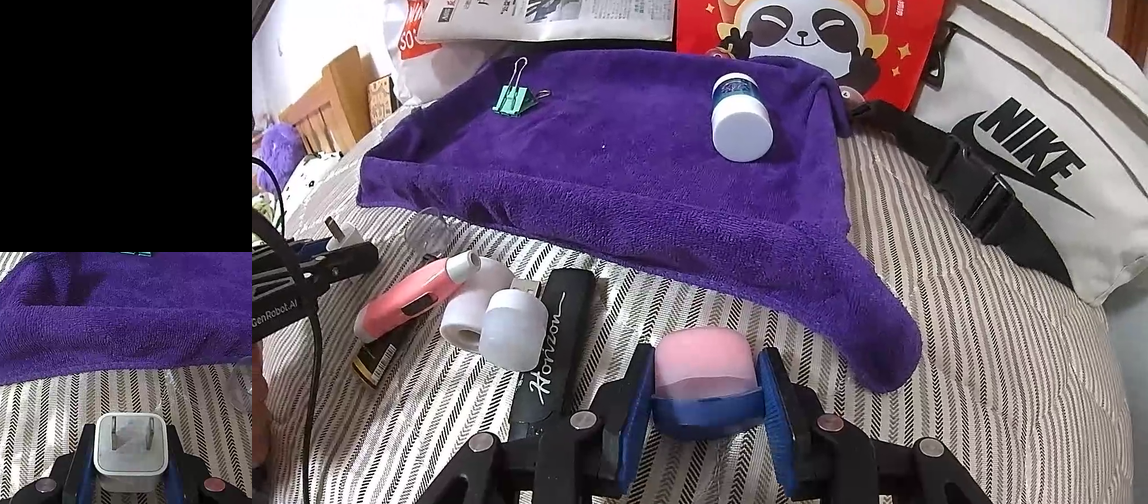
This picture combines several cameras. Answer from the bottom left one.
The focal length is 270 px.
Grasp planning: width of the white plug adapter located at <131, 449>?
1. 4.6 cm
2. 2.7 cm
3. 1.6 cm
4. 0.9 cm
2. 2.7 cm
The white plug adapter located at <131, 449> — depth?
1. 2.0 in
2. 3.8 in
2. 3.8 in
